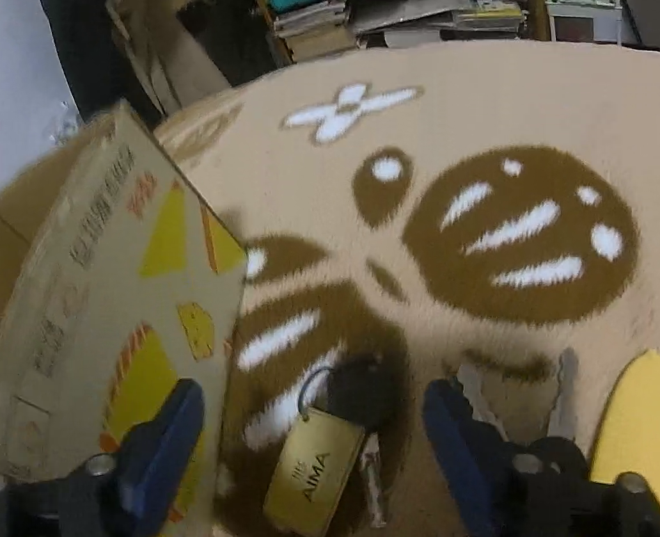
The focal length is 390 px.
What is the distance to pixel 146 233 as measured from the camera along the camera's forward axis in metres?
0.140

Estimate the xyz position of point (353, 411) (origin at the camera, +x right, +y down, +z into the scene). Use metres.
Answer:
(0.009, 0.056, 0.147)

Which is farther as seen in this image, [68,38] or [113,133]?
[68,38]

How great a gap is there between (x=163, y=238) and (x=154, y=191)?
0.066 feet

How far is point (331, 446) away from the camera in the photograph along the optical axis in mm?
141

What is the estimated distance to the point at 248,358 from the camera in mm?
178

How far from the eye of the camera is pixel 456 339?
0.155 m

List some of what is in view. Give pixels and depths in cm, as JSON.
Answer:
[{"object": "patterned rug", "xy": [538, 127], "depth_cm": 21.2}, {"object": "black key fob", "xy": [359, 385], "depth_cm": 15.4}, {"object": "brass tag", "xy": [314, 475], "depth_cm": 13.6}]

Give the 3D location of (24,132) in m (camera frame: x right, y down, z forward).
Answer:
(-0.839, -0.388, 0.802)

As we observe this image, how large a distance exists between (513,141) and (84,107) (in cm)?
102.5

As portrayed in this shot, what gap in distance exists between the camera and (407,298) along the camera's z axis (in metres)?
0.173

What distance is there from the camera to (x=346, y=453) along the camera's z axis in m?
0.137

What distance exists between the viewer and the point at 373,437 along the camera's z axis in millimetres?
140

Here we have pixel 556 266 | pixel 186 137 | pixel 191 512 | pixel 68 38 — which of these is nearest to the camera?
pixel 191 512

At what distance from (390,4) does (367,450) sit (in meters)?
1.022

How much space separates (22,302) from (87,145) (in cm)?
10.3

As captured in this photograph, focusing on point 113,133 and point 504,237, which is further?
point 504,237

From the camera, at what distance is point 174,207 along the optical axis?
16.1cm
